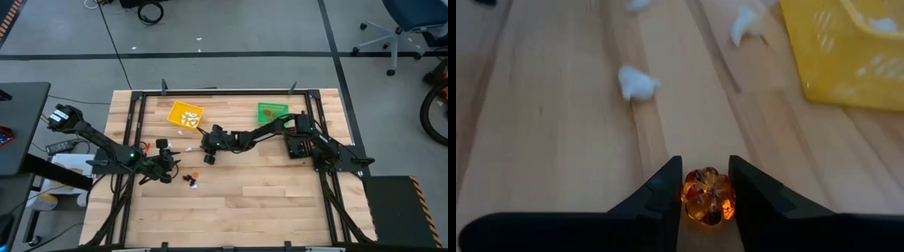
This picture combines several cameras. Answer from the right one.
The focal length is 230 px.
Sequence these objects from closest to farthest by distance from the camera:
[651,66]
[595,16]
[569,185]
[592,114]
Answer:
[569,185] → [592,114] → [651,66] → [595,16]

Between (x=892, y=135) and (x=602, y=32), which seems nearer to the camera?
(x=892, y=135)

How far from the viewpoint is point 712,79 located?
0.14m

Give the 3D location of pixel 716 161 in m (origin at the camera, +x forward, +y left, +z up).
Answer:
(0.113, -0.017, -0.017)

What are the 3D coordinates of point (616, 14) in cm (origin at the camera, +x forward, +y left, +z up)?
(17.3, 5.0, 8.6)

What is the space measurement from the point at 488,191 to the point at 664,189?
83mm

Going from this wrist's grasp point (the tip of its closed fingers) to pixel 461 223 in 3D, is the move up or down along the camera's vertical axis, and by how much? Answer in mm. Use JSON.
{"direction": "down", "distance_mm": 20}

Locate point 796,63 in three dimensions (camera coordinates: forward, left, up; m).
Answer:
(0.157, -0.079, 0.044)

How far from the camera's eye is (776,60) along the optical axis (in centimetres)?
15.7

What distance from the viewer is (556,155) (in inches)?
4.27

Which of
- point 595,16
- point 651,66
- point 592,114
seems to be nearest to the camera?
point 592,114

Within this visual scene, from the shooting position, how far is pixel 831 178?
0.11 meters

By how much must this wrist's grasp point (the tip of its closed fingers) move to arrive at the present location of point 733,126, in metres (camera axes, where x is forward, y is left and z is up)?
(0.016, -0.018, 0.019)

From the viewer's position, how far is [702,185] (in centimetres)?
8.6

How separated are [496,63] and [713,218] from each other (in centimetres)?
15.4

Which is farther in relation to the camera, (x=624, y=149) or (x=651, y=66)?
(x=651, y=66)

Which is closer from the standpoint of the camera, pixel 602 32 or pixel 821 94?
pixel 821 94

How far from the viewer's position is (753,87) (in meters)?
0.14

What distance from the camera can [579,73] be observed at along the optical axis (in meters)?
0.14

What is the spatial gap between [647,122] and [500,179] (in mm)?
71

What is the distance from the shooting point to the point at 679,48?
0.16 metres

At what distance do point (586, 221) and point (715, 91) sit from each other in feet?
0.37

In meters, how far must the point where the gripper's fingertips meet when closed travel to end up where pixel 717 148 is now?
0.01

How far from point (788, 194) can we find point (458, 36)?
8.28 inches

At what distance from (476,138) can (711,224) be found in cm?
11.9

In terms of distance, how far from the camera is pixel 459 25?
0.15m

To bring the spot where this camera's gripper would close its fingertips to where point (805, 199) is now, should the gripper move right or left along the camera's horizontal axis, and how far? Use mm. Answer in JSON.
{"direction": "right", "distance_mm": 25}
